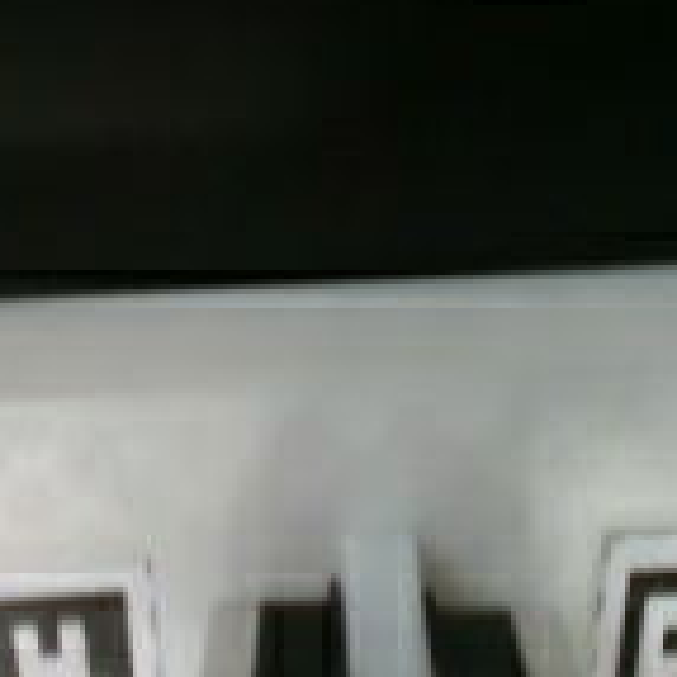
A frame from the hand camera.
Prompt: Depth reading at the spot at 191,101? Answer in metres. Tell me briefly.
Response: Estimated at 0.084 m.

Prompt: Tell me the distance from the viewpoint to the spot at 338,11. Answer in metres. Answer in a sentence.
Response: I'd estimate 0.082 m.

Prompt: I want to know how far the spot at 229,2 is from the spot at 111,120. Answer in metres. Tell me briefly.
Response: Around 0.016 m.

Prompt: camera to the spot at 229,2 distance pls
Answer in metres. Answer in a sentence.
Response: The camera is 0.081 m from the spot at 229,2.

